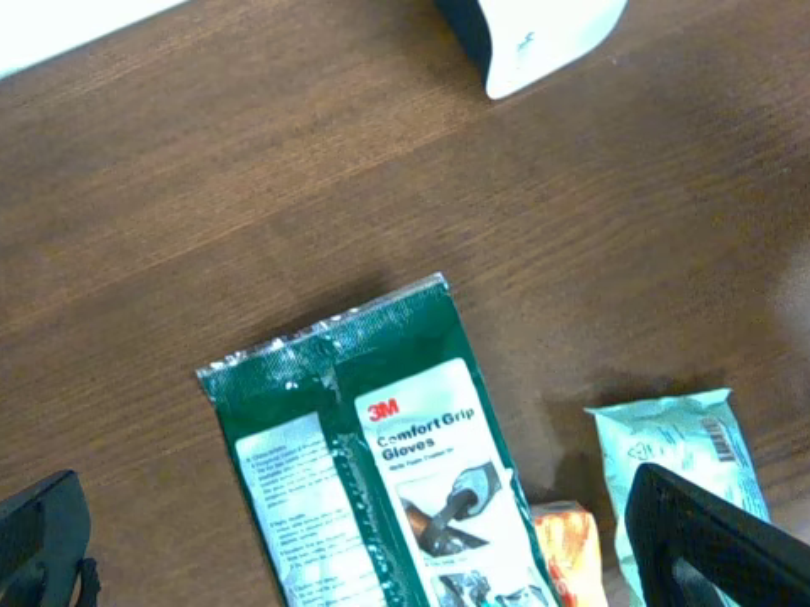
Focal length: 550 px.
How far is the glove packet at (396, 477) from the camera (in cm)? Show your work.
Physical size ≈ 13.3 cm
Edges: (259, 530), (502, 438)
Size in pixels = √((502 − 259)² + (530 − 438)²) = 260 px
Distance = focal length × physical size ÷ size in pixels = 550 × 13.3 ÷ 260 = 28.1 cm
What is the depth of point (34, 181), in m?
0.322
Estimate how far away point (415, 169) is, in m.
0.323
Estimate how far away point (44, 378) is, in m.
0.306
